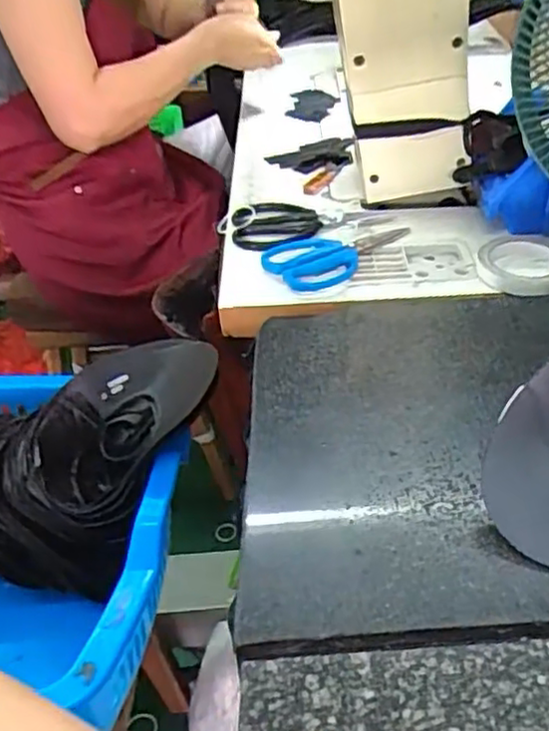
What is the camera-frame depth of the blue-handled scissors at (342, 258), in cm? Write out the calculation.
Edges: (263, 252), (407, 235)
Actual size across the view: about 16.2 cm
Size in the image = sqrt((407 - 263)^2 + (252 - 235)^2) = 145 px
Focal length: about 680 px
Distance from the camera = focal length * actual size / size in the image = 680 * 16.2 / 145 = 76.0 cm
